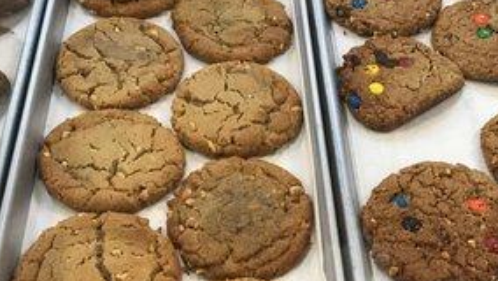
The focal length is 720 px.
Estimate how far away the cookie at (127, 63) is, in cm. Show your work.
Endpoints: (55, 63), (184, 63)
True size ≈ 9.7 cm
Apparent size = 184 − 55 = 129 px
Distance from the camera = focal length × true size ÷ apparent size = 720 × 9.7 ÷ 129 = 54.1 cm
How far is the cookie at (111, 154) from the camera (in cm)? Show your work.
Endpoints: (37, 162), (185, 162)
True size ≈ 9.9 cm
Apparent size = 185 − 37 = 148 px
Distance from the camera = focal length × true size ÷ apparent size = 720 × 9.9 ÷ 148 = 48.2 cm
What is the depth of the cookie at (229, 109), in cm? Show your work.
Endpoints: (170, 109), (303, 109)
True size ≈ 9.4 cm
Apparent size = 303 − 170 = 133 px
Distance from the camera = focal length × true size ÷ apparent size = 720 × 9.4 ÷ 133 = 50.9 cm
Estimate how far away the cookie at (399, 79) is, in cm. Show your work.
Endpoints: (352, 116), (446, 58)
True size ≈ 8.4 cm
Apparent size = √((446 − 352)² + (116 − 58)²) = 110 px
Distance from the camera = focal length × true size ÷ apparent size = 720 × 8.4 ÷ 110 = 55.0 cm
